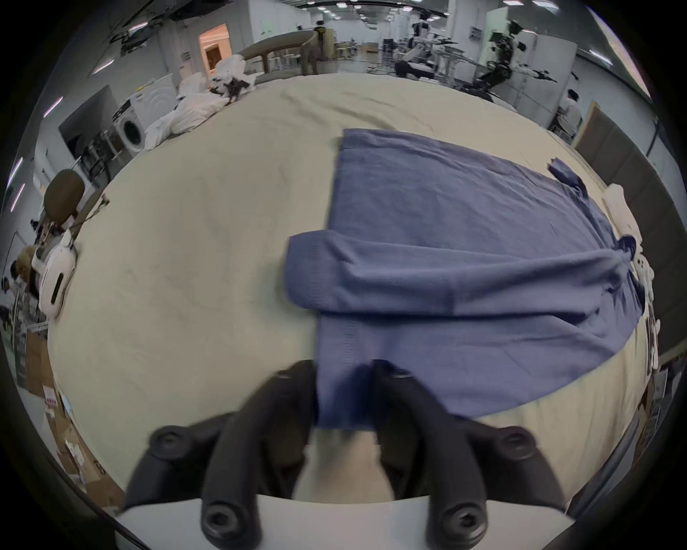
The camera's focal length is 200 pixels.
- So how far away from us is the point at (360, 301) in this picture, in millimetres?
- 115 millimetres
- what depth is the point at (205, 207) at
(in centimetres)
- 17.7 centimetres
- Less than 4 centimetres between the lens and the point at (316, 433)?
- no
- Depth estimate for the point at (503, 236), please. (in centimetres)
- 15.1 centimetres
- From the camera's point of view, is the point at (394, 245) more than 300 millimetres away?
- no
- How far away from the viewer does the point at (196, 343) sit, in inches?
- 4.5 inches
